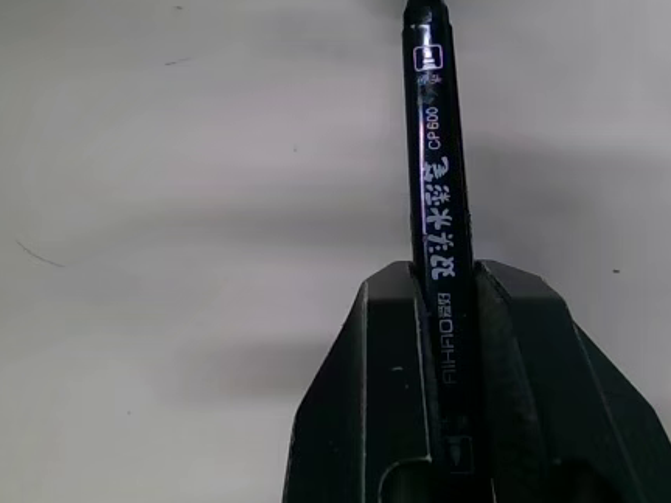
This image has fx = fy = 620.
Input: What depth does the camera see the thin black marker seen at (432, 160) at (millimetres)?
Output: 96mm
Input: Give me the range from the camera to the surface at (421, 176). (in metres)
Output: 0.095m
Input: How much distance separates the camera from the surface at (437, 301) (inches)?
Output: 3.5in
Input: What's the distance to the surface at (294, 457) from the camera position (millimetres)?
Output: 62mm
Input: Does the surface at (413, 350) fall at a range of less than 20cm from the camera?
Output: yep
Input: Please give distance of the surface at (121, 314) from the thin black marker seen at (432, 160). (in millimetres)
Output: 101mm
